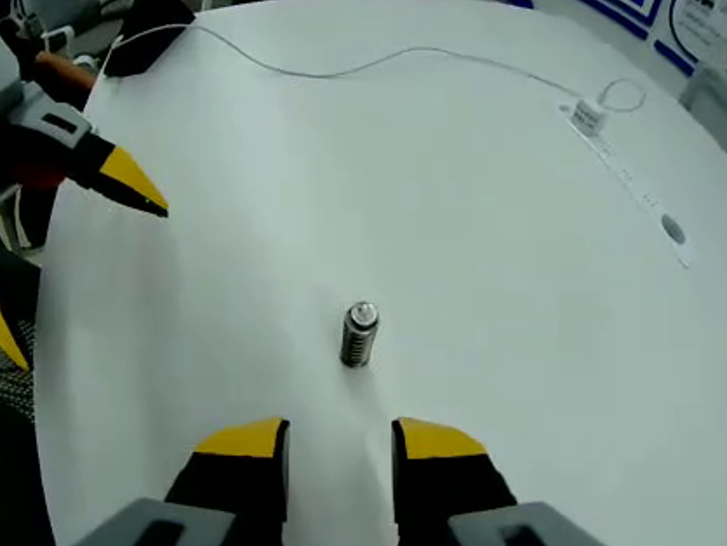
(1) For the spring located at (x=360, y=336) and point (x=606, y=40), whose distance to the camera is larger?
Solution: point (x=606, y=40)
